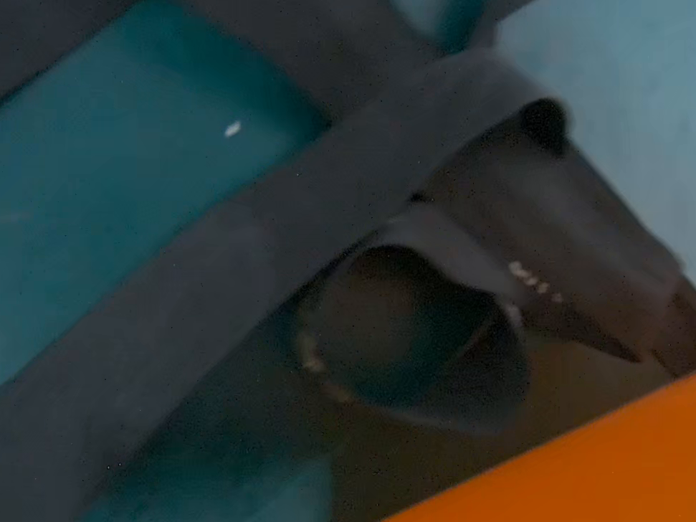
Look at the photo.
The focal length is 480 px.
Q1. Quick one: depth of point (516, 196)?
A1. around 10.8 centimetres

Q2. Which of point (640, 33) or point (622, 274) is the shorter distance from the camera?
A2. point (622, 274)

Q3. Now find how far point (272, 249) is from point (92, 518).
A3. around 5.7 centimetres

Q4. How far away does point (338, 0) sit from the point where this was shot?
A4. around 10.3 centimetres

Q5. I want to know how far point (92, 518) is from the camera.
A5. around 8.7 centimetres

Q6. Point (272, 249): more than 6.4 centimetres from the lens or not? (Y/N)
A6. Y

Q7. What is the distance between the camera and point (408, 369)?
A7. around 11.5 centimetres

Q8. Taking depth into account, what's the distance between point (640, 33) and point (408, 369)?
A8. around 12.0 centimetres

